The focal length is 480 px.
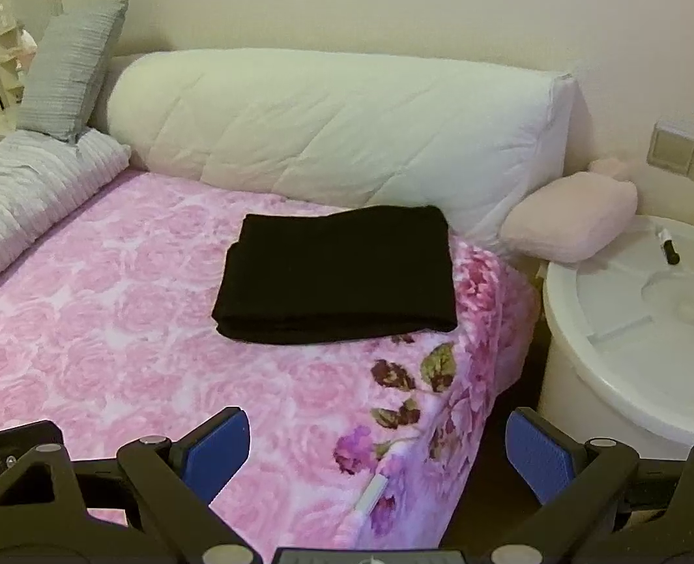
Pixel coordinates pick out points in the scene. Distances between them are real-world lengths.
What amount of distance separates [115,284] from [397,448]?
612mm

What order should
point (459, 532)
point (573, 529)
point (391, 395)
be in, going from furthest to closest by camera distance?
point (459, 532), point (391, 395), point (573, 529)

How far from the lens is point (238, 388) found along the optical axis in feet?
2.08

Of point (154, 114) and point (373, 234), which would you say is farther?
point (154, 114)

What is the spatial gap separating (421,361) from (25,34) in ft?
6.29

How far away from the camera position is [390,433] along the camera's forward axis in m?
0.55

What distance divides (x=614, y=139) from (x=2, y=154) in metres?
1.47

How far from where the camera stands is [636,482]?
7.5 centimetres

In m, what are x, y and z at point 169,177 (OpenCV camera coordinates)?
(-0.429, -0.254, 1.105)

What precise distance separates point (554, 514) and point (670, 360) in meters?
0.65

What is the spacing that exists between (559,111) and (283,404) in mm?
638

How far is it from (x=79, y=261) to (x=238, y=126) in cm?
43.5

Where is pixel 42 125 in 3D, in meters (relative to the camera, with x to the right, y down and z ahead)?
(-0.826, -0.429, 1.080)

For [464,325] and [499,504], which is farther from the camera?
[499,504]

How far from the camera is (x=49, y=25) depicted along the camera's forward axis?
1.13m

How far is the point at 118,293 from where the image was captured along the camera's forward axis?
2.701ft

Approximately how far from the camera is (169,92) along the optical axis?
1014mm

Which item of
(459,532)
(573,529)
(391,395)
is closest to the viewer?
(573,529)

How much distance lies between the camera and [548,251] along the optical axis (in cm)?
70.3

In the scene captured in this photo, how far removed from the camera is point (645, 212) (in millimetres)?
813

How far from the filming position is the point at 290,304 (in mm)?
671

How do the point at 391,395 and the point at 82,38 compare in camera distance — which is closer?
the point at 391,395

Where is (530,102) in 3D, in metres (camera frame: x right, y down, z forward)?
(0.290, -0.292, 0.705)
